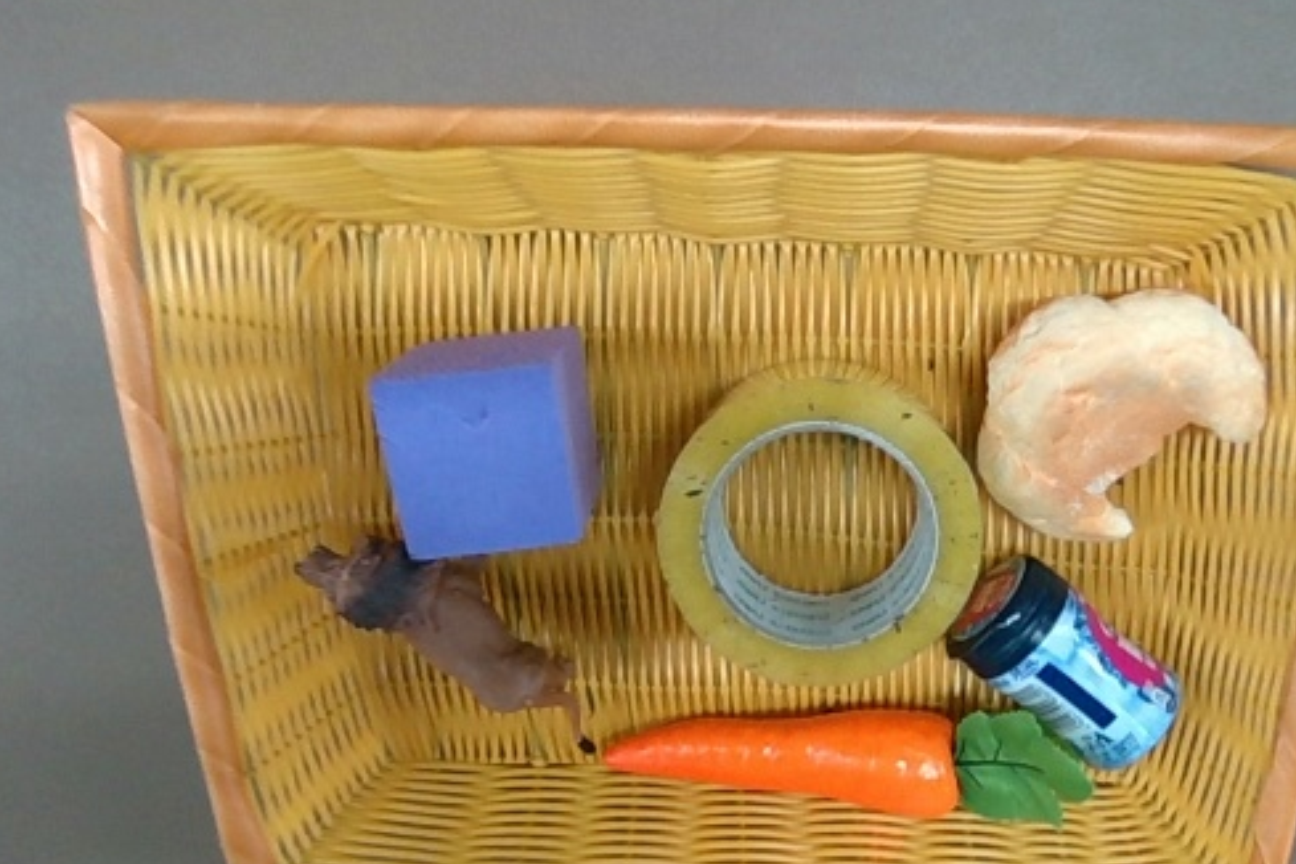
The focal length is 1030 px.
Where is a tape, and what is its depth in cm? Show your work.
Location: (791, 637)
Edge pixels: (729, 656), (915, 401)
Apparent size = √((915 − 729)² + (656 − 401)²) = 316 px
Real size ≈ 11.0 cm
Depth = focal length × real size ÷ apparent size = 1030 × 11.0 ÷ 316 = 35.9 cm
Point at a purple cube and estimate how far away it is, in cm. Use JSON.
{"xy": [486, 425], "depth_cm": 32.7}
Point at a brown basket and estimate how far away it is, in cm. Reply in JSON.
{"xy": [279, 247], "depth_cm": 35.4}
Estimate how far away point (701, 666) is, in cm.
41.8
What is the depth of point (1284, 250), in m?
0.327
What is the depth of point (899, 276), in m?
0.371
